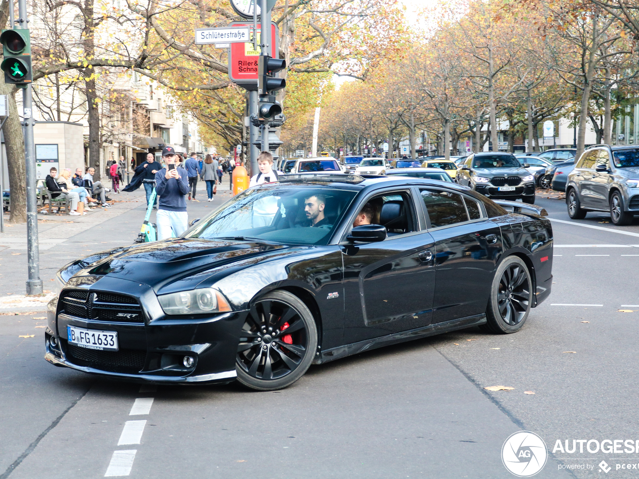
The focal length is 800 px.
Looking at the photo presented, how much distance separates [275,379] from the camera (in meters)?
5.31

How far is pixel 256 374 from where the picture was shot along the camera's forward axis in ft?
17.3

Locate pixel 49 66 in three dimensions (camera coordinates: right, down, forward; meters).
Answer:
(-6.46, -4.14, 19.07)

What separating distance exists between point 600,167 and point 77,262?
610 inches

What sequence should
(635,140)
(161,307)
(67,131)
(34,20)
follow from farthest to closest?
(635,140) > (34,20) > (67,131) > (161,307)

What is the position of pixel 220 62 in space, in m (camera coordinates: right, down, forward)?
(-3.35, -6.01, 27.03)

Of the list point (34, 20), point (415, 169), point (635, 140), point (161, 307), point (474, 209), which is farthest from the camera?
point (635, 140)

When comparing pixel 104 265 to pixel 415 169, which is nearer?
pixel 104 265

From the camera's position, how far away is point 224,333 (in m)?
4.98

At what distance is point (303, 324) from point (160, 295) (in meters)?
1.02

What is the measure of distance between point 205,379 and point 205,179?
2814 cm

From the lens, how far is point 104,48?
865 inches

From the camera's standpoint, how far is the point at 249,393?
531 cm

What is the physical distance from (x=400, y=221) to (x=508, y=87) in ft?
166

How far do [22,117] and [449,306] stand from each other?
5.78 meters

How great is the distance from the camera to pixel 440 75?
176ft

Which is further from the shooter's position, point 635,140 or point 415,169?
point 635,140

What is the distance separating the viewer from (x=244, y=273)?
5.13 metres

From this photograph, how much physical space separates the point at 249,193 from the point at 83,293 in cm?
201

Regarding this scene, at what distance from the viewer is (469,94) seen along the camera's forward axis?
56133 millimetres

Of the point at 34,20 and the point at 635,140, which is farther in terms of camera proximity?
the point at 635,140

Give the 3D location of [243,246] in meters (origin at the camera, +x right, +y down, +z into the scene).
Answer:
(-0.55, 0.05, 5.70)

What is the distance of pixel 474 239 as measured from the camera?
686cm
